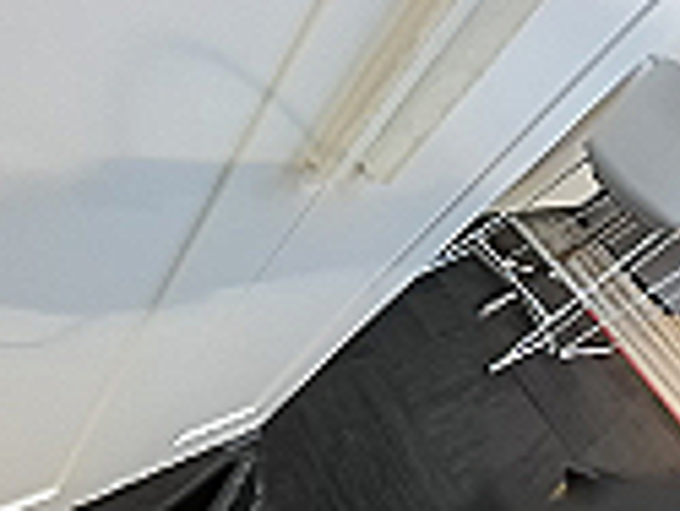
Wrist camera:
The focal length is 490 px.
* **depth gap the surface at <291, 475> vs the surface at <258, 73> (cm):** 88.3
* **depth of the surface at <193, 209> (cm):** 39.0
* **the surface at <394, 448> depth (cm):** 142.3
